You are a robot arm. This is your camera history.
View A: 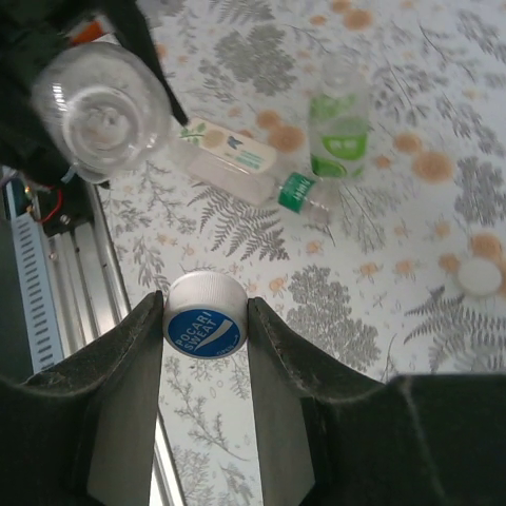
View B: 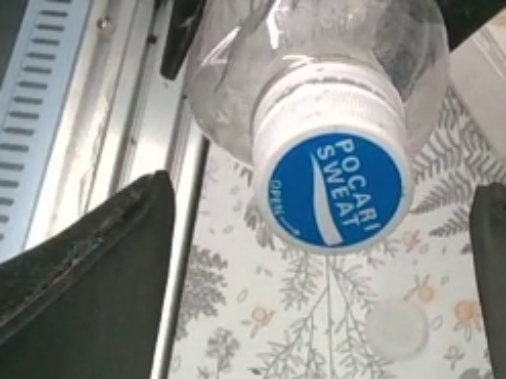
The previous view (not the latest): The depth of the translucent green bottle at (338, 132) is 15.5 inches.
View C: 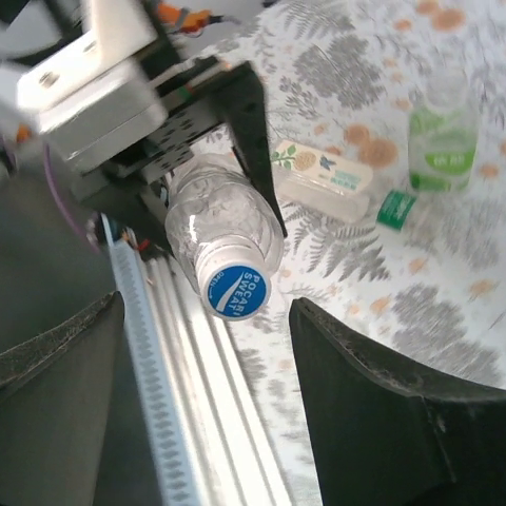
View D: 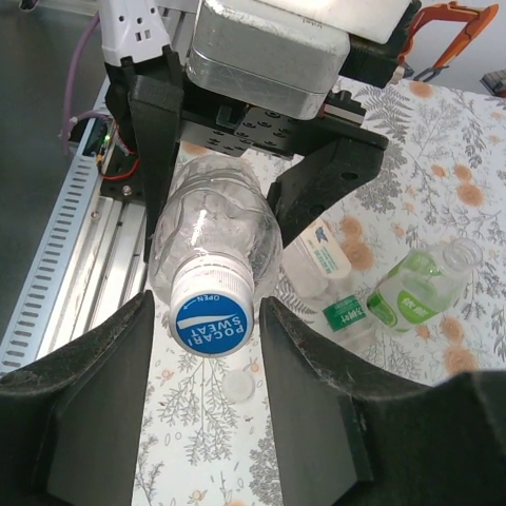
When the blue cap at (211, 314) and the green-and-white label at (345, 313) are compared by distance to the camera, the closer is the blue cap.
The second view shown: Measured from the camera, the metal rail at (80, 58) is 20.5 inches away.
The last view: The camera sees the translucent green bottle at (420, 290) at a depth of 15.6 inches.
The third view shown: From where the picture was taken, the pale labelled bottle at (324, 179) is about 18.0 inches away.
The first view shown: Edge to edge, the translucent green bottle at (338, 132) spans 2.2 inches.
